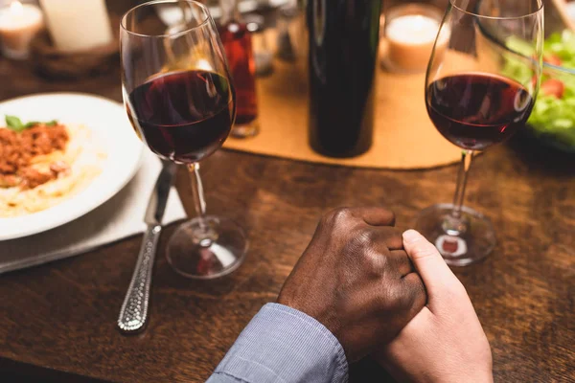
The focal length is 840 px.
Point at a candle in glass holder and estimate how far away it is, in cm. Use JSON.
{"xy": [412, 37], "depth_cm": 90.1}
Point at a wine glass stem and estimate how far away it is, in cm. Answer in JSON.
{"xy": [459, 196], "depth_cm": 68.7}
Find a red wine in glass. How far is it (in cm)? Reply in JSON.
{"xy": [183, 114], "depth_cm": 60.8}
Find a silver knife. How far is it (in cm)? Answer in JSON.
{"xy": [147, 258], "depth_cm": 67.1}
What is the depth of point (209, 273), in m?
0.671
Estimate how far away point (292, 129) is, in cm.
82.0
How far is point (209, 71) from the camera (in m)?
0.619
